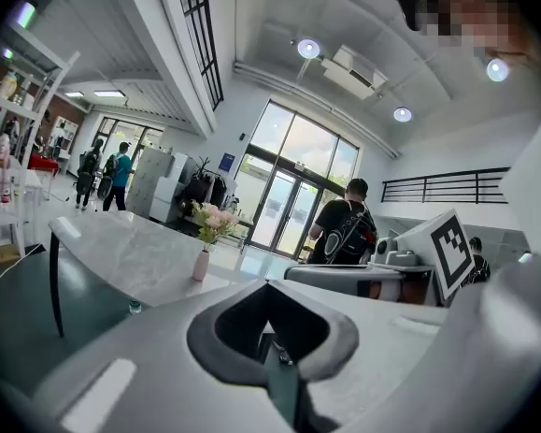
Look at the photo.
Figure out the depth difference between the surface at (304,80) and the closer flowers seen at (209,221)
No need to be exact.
Around 2.8 m deeper.
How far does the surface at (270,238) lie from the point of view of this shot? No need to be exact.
I'd estimate 4.1 m.
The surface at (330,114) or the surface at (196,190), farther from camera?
The surface at (330,114) is deeper.
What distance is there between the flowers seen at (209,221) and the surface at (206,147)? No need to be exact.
approx 3.7 m
